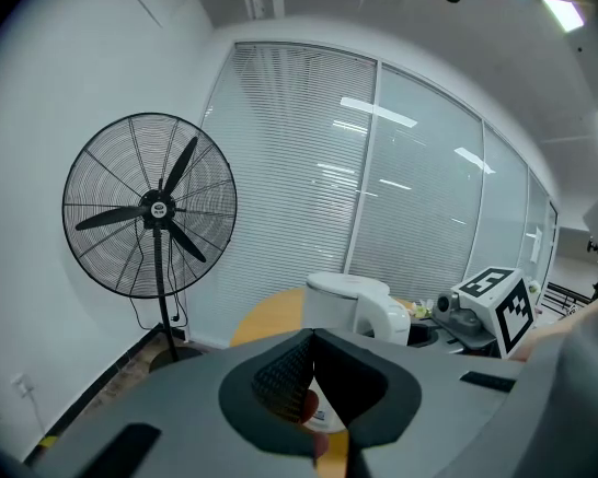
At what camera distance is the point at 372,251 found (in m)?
0.961

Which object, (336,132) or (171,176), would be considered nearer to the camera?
(171,176)

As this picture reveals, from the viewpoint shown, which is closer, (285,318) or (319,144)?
(285,318)

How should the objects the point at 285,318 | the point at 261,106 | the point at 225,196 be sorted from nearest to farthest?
the point at 285,318 < the point at 225,196 < the point at 261,106

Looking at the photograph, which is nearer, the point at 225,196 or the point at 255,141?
the point at 225,196

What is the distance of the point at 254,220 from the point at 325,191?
0.444 meters

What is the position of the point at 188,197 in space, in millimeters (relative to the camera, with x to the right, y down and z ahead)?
(-492, -191, 666)

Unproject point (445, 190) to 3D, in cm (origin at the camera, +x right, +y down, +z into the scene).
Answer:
(102.5, -36.1, 91.2)

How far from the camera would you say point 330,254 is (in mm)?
973

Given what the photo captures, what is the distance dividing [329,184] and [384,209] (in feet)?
1.235

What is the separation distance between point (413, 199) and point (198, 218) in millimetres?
1236

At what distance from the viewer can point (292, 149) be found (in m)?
0.911

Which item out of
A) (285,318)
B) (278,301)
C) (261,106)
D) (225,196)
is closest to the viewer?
(285,318)

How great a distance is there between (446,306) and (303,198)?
87.1 cm

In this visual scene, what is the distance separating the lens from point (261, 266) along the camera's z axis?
3.226 feet

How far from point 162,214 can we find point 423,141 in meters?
1.524

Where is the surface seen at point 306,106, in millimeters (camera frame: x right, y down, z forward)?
(34, -819, 878)

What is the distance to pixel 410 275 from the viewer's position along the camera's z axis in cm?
97.4

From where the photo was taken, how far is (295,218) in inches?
37.50

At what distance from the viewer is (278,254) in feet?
3.198

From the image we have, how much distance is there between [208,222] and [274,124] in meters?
0.686

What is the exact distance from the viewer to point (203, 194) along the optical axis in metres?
0.711

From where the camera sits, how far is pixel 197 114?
0.839 m
